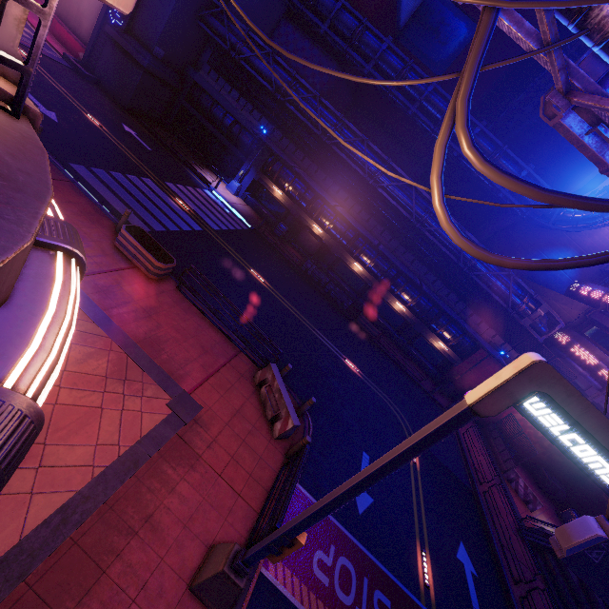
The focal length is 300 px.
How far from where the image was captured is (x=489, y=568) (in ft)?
43.0

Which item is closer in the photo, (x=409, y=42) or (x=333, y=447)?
(x=333, y=447)

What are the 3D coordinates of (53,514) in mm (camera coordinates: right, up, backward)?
(-4362, -3650, -5297)

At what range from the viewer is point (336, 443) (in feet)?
40.1

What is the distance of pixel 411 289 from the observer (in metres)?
26.8

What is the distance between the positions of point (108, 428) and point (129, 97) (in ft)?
92.0

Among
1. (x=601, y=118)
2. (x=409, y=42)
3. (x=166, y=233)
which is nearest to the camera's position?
(x=601, y=118)

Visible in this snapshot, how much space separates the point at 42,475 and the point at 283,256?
68.0 feet

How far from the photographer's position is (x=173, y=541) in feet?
20.3

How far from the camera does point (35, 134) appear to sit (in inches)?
133

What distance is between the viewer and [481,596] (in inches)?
453

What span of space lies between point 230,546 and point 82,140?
65.6 ft

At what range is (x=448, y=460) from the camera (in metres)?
18.2

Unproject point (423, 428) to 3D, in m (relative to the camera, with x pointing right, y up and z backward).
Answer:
(1.68, -1.75, -4.28)

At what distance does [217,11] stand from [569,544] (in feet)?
118

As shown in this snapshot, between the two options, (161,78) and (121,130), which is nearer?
(121,130)

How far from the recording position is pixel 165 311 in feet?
35.5

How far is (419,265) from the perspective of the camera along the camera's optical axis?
1017 inches

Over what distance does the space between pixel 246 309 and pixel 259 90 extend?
21.5 metres

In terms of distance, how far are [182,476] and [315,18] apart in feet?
109

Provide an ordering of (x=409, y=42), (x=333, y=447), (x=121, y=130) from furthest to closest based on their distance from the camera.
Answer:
(x=409, y=42) → (x=121, y=130) → (x=333, y=447)

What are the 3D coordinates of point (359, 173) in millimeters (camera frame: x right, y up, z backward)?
(4686, 11205, -26078)

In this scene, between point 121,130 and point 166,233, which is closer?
point 166,233
